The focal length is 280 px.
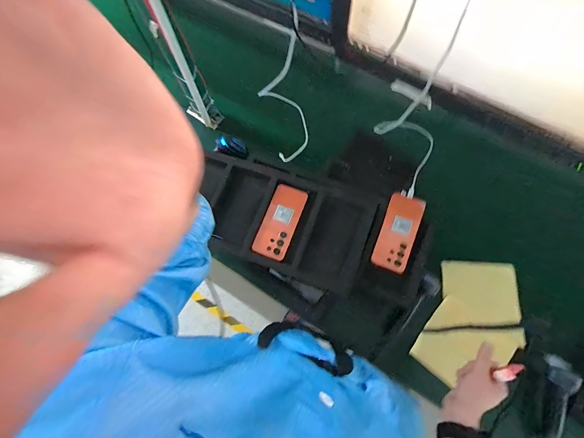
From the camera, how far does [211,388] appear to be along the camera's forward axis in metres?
0.257

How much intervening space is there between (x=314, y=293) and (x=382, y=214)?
242 mm

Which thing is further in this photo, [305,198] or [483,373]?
[305,198]

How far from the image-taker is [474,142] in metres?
0.657

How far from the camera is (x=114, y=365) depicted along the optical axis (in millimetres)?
209

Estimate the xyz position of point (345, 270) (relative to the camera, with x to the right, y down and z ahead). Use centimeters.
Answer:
(12.3, 11.6, 64.3)

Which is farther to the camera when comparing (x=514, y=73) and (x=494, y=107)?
(x=494, y=107)

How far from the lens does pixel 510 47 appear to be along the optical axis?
332 millimetres

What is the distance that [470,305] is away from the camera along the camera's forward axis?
75.7cm

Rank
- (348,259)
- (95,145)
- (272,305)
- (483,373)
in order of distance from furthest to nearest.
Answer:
(272,305) > (348,259) > (483,373) > (95,145)

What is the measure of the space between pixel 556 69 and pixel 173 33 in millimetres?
699

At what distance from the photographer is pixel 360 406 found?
36.9 centimetres

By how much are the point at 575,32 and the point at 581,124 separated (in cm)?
9.9

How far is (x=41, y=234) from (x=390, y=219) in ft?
2.134

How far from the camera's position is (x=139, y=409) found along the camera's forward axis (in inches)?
8.07

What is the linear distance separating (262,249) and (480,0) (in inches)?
20.62

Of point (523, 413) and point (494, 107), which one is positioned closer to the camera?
point (494, 107)

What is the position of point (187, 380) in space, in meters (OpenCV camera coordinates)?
(-0.092, 0.141, 0.247)

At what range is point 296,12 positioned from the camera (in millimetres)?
391

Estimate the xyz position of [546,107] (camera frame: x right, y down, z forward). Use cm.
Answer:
(30.8, -13.5, 34.2)

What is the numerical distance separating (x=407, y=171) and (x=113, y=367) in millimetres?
657

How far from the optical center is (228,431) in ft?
0.770

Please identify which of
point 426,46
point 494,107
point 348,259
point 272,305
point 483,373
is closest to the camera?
point 426,46
